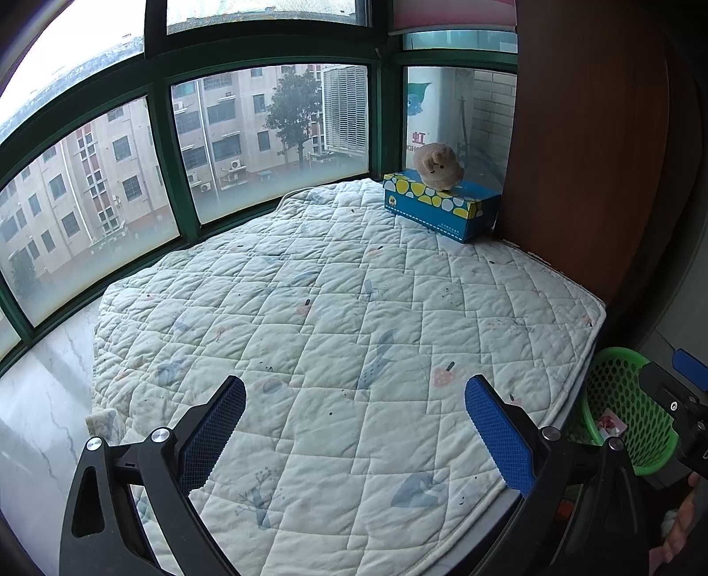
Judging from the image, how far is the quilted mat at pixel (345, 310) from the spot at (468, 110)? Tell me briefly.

Looks like 104.4 cm.

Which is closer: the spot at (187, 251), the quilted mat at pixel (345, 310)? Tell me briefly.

It's the quilted mat at pixel (345, 310).

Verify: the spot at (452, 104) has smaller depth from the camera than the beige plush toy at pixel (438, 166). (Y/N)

N

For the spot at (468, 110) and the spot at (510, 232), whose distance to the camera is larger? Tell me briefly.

I think the spot at (468, 110).

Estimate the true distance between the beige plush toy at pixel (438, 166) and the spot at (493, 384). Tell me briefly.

Approximately 36.6 cm.

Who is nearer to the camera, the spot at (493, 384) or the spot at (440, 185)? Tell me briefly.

The spot at (493, 384) is nearer.

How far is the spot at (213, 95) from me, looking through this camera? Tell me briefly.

43.4 cm or so.

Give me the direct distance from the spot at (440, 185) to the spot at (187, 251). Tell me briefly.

Estimated: 55.5 cm.

